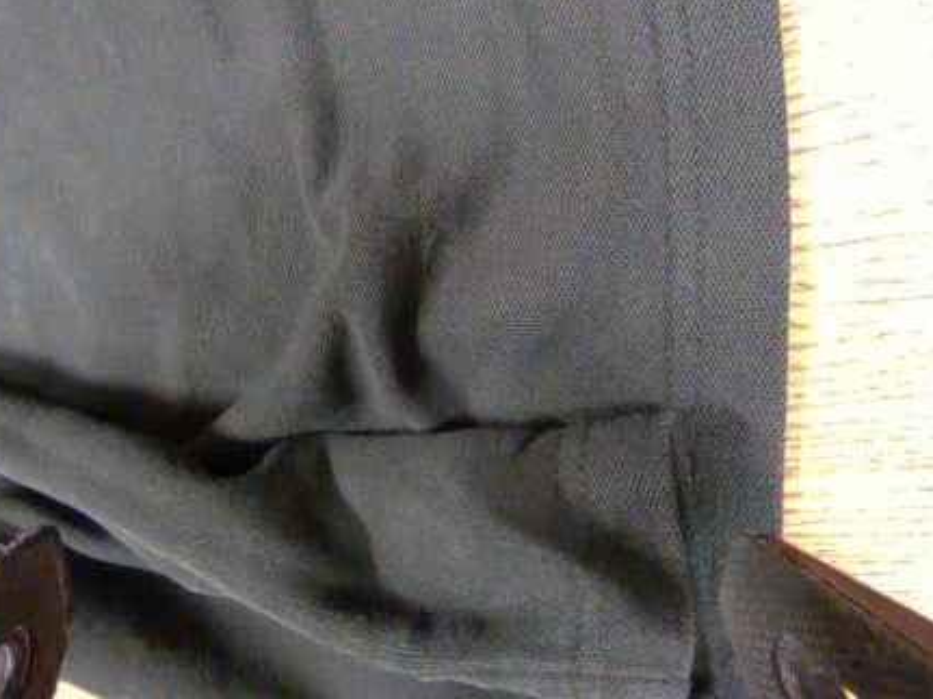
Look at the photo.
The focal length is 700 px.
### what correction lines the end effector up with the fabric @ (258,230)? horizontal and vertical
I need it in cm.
3.7 centimetres to the left, then 1.9 centimetres up.

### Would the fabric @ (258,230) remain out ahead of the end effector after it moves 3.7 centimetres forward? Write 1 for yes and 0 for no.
1

